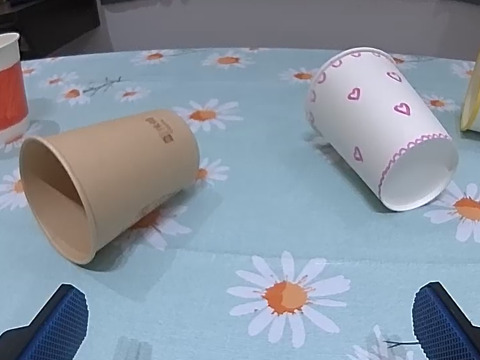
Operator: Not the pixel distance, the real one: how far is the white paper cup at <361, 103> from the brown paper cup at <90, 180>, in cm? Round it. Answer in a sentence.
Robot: The brown paper cup at <90, 180> lies at a distance from the white paper cup at <361, 103> of about 15 cm.
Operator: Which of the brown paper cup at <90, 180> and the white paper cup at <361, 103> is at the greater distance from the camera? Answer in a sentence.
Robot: Between the white paper cup at <361, 103> and the brown paper cup at <90, 180>, the one that lies farther from the camera is the white paper cup.
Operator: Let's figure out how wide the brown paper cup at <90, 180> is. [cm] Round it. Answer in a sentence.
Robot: Width-wise, the brown paper cup at <90, 180> comes in at 6 cm.
